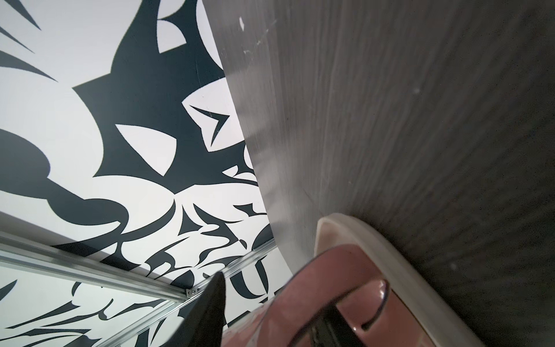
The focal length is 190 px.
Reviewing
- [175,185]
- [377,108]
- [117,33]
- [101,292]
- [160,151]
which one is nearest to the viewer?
[377,108]

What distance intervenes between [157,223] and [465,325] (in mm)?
498

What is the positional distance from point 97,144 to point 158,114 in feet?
0.309

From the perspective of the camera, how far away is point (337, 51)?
0.220ft

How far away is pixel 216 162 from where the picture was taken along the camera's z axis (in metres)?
0.403

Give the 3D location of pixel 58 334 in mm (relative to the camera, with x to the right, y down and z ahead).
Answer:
(-575, 409, 534)

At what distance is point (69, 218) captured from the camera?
33.7 cm

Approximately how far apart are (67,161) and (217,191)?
0.836 feet

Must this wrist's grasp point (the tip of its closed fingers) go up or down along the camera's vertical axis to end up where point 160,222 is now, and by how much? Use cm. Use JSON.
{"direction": "down", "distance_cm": 5.2}

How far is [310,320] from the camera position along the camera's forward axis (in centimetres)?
6.8

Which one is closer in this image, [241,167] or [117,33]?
[117,33]

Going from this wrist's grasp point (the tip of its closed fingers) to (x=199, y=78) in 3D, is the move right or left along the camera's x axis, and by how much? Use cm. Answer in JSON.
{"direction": "left", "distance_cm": 9.9}

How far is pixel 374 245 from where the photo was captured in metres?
0.085

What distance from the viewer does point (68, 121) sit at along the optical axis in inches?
9.84

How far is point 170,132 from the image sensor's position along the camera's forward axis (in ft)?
1.045

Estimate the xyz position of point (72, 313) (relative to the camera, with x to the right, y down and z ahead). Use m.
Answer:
(-0.506, 0.335, 0.503)

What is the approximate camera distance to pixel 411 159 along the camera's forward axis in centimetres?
5.9

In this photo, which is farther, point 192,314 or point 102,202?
point 102,202

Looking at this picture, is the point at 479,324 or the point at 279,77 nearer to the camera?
the point at 479,324

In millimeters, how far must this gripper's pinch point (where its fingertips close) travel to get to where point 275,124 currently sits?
114

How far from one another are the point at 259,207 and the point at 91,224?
0.383 metres

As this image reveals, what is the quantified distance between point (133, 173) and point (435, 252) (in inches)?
15.73

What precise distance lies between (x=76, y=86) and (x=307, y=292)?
322mm

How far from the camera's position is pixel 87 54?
0.714 feet

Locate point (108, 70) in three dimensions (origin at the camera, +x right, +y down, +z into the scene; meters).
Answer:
(-0.192, -0.118, 0.235)

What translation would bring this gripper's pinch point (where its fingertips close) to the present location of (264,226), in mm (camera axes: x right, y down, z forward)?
(-12, 120, 597)

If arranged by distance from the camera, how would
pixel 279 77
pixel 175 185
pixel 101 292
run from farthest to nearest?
pixel 101 292 → pixel 175 185 → pixel 279 77
